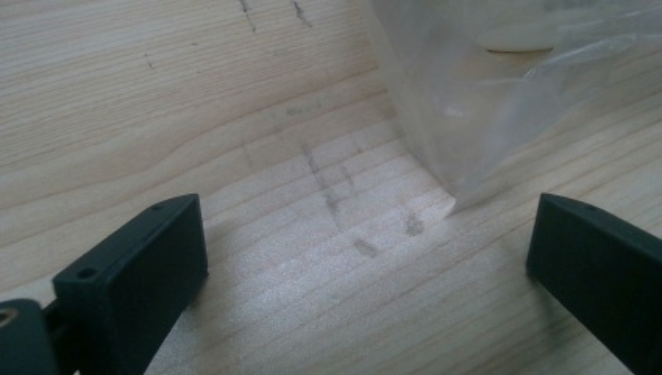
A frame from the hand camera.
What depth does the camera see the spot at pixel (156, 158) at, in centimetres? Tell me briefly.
From the viewpoint of this photo, the spot at pixel (156, 158) is 11.6 cm away.
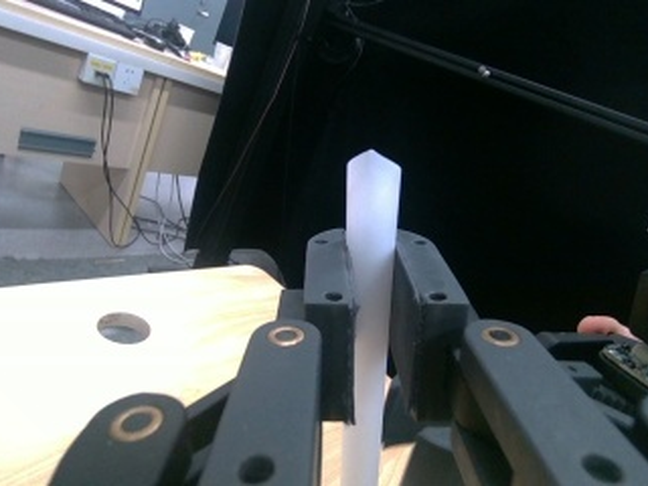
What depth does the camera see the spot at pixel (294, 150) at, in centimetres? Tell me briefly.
From the viewpoint of this photo, the spot at pixel (294, 150) is 148.6 cm away.
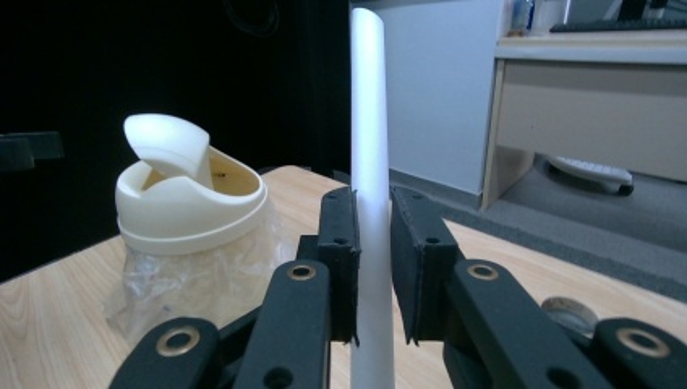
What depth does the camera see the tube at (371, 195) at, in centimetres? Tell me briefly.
From the viewpoint of this photo, the tube at (371, 195) is 10.6 cm away.
